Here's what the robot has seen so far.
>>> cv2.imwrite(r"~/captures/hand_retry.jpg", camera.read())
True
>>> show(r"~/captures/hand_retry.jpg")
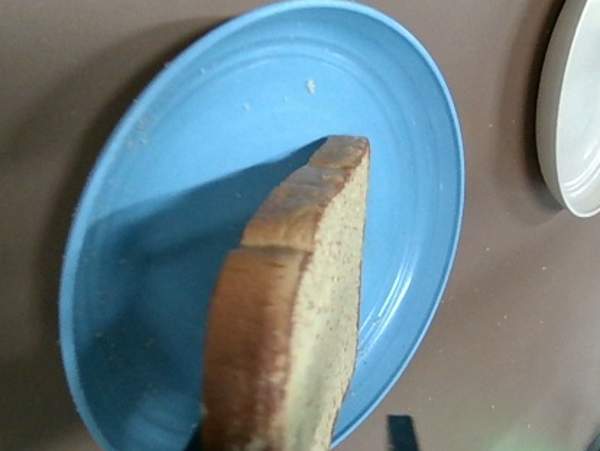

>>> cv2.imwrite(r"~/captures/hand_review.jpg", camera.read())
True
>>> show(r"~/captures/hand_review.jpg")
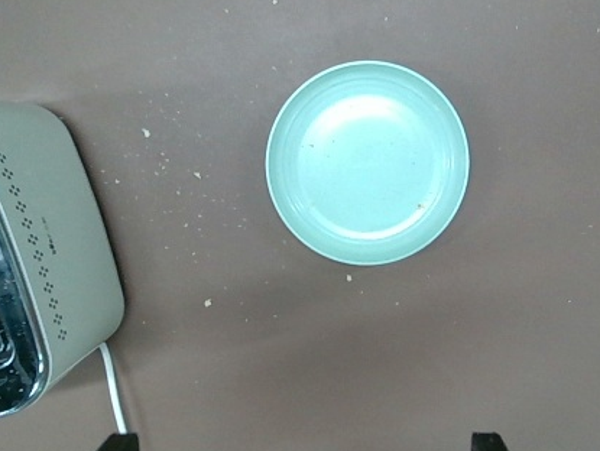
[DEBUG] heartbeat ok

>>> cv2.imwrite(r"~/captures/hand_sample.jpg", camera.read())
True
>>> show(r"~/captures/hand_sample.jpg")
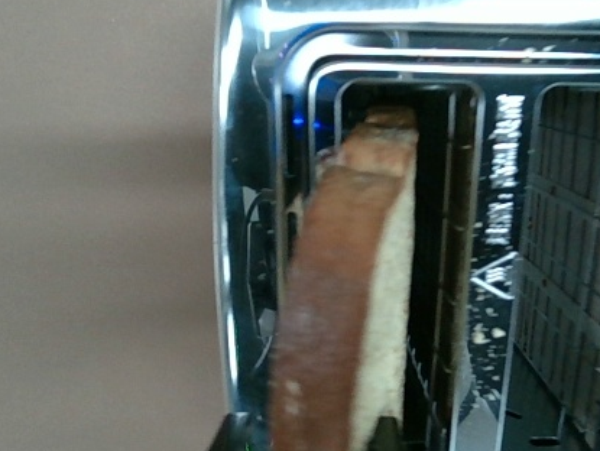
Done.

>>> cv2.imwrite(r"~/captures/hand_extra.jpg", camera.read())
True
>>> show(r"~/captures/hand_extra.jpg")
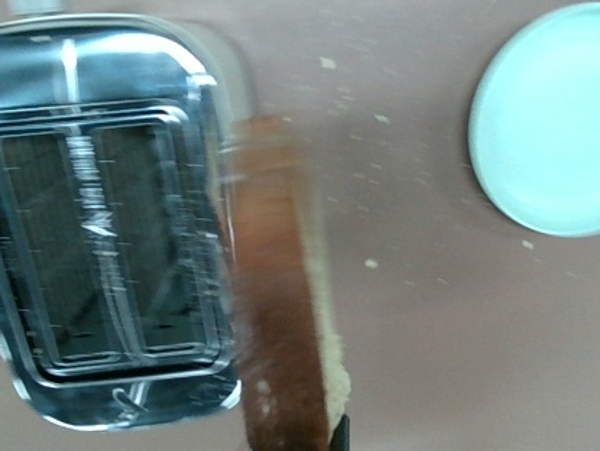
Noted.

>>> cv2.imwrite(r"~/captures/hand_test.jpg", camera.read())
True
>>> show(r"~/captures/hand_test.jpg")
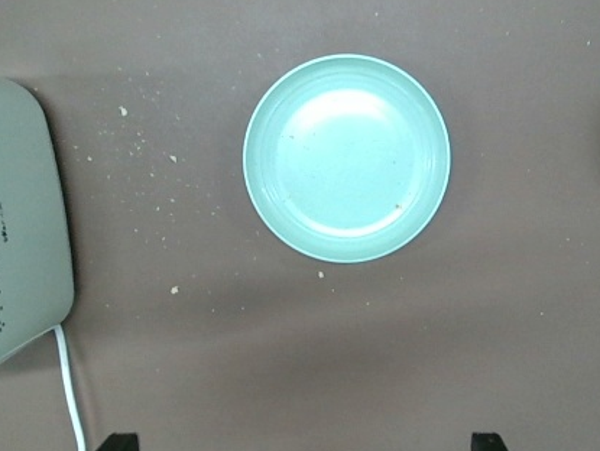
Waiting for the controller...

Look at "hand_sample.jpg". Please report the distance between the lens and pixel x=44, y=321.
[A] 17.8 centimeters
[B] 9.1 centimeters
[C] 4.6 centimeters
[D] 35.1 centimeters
D

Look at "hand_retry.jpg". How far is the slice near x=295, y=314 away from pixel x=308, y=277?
1.1 centimeters

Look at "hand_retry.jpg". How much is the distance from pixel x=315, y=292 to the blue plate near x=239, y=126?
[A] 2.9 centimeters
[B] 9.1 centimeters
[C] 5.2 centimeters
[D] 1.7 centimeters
B

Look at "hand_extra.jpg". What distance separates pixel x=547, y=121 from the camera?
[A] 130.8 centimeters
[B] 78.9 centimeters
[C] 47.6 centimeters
C

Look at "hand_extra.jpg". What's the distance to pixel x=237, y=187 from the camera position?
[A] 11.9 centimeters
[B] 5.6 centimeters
A

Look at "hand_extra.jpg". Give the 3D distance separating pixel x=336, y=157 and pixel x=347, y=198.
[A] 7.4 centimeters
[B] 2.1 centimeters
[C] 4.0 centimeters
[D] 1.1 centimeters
C

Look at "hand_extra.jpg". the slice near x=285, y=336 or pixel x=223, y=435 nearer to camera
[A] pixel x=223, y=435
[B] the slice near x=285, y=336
B

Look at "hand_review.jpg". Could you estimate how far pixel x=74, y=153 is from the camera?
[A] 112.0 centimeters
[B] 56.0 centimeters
B

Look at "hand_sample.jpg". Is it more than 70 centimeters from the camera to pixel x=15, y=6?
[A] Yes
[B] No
B

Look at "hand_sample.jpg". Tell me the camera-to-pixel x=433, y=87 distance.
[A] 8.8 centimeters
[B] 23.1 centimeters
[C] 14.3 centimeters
C

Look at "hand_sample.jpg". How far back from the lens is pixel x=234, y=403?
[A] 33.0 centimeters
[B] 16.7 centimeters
B

